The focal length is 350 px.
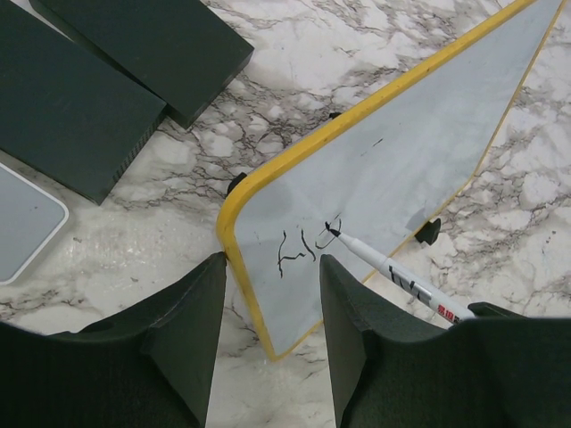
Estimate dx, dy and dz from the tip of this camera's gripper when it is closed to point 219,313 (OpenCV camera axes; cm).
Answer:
(-2.0, 1.8, -1.3)

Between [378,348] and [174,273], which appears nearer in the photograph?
[378,348]

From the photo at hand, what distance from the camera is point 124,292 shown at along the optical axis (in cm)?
27.8

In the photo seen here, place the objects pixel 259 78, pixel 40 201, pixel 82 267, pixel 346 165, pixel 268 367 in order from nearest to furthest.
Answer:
pixel 346 165
pixel 40 201
pixel 82 267
pixel 268 367
pixel 259 78

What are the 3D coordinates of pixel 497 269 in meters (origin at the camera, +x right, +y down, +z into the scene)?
(0.250, 0.062, 0.414)

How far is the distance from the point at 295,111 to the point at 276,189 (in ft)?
0.79

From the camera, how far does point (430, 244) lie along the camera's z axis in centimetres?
36.9

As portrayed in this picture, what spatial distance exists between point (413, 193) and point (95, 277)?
25.7 centimetres

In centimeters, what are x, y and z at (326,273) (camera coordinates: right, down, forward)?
(1.4, 2.0, 12.4)

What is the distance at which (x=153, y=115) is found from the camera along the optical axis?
0.931 feet

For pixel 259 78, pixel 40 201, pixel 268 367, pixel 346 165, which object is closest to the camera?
pixel 346 165

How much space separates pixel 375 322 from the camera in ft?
0.25

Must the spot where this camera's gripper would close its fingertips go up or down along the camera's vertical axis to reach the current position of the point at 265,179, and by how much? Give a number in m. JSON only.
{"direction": "up", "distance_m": 0.033}

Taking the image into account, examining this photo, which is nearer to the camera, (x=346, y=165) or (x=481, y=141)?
(x=346, y=165)

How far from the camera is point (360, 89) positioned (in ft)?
1.28

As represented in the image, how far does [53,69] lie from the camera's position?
265mm

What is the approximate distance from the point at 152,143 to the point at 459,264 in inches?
13.72

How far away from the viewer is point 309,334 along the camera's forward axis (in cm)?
30.8

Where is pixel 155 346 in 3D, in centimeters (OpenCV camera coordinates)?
(-2.7, 2.6, 7.1)

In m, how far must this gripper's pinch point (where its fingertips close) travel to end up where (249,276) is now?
0.02

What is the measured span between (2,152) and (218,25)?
0.679 feet

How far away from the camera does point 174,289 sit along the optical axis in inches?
4.07

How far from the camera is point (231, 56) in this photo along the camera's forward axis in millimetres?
320

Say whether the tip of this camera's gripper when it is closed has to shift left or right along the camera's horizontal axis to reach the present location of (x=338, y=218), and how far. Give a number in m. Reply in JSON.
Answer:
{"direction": "right", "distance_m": 0.035}

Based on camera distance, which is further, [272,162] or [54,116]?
[54,116]

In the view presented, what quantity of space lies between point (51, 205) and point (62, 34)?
0.14 meters

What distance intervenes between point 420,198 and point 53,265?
0.30 meters
